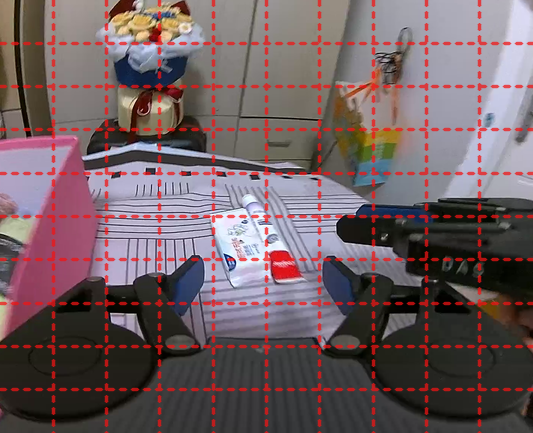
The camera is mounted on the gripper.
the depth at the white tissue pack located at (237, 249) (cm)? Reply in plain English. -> The z-distance from the camera to the white tissue pack located at (237, 249) is 27.5cm.
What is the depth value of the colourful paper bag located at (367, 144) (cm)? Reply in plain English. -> The camera sees the colourful paper bag located at (367, 144) at a depth of 65.3cm.
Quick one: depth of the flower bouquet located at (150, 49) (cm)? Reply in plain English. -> The distance from the camera to the flower bouquet located at (150, 49) is 50.8cm.
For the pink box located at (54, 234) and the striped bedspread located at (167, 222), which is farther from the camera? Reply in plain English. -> Given the pink box located at (54, 234) and the striped bedspread located at (167, 222), the farther one from the lens is the striped bedspread.
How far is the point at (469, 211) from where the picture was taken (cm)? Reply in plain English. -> In this image, the depth of the point at (469, 211) is roughly 15.4cm.
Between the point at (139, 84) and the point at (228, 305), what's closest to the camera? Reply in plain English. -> From the camera's viewpoint, the closer of the point at (139, 84) and the point at (228, 305) is the point at (228, 305).
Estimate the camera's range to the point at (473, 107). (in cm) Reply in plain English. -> The estimated depth of the point at (473, 107) from the camera is 44.4cm.
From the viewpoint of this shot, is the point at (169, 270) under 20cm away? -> No
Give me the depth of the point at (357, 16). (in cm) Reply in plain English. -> The point at (357, 16) lies at roughly 81.4cm from the camera.
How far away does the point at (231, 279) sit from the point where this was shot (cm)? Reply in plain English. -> The distance from the camera to the point at (231, 279) is 26.4cm.
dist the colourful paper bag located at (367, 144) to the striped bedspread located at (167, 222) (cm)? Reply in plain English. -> The striped bedspread located at (167, 222) lies at a distance from the colourful paper bag located at (367, 144) of about 53.2cm.
